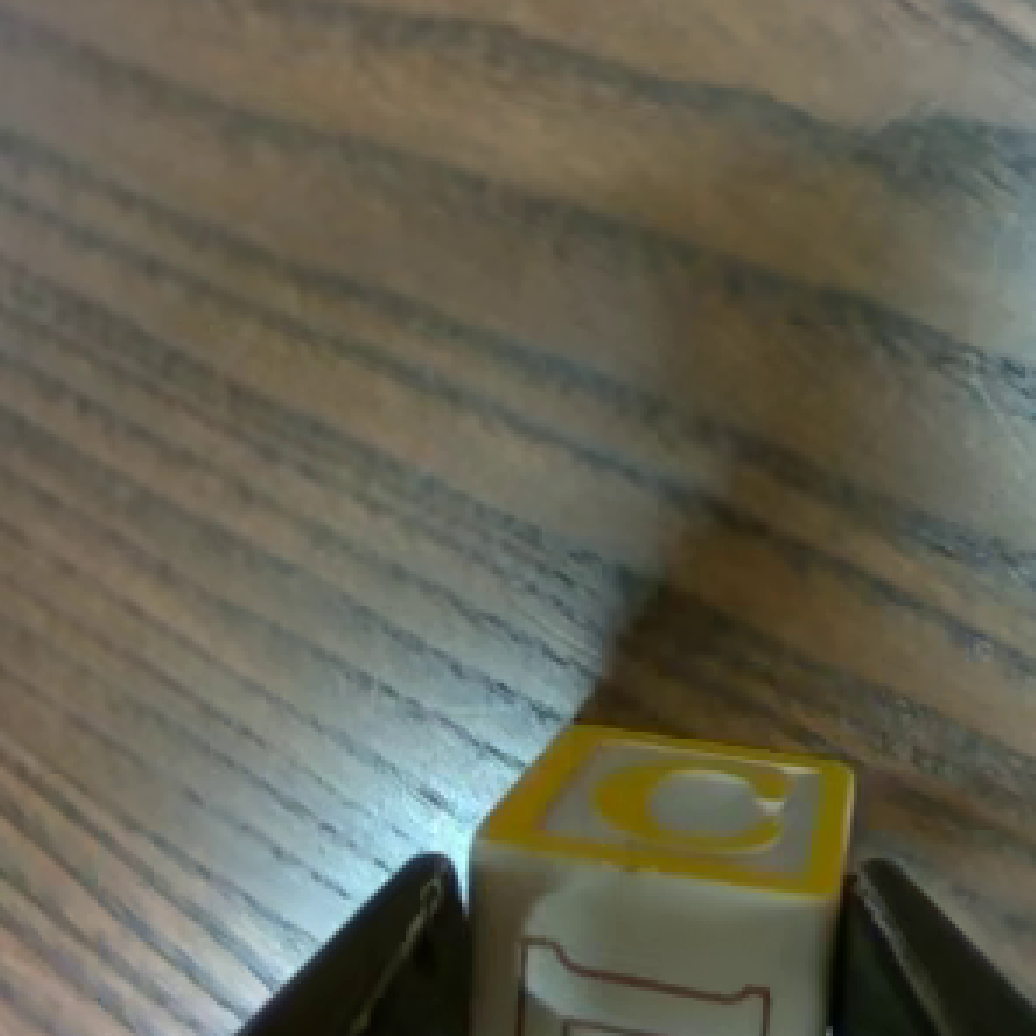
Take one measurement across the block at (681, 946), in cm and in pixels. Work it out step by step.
True size ~ 2.8 cm
Edge pixels: (475, 922), (826, 963)
Apparent size = sqrt((826 - 475)**2 + (963 - 922)**2) = 353 px
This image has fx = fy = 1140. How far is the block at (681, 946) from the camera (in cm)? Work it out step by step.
Depth = focal length * true size / apparent size = 1140 * 2.8 / 353 = 9.0 cm
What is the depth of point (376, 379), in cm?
11.9
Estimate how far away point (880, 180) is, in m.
0.106
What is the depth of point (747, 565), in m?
0.113
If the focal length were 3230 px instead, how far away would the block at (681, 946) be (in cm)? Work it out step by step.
Depth = focal length * true size / apparent size = 3230 * 2.8 / 353 = 25.6 cm
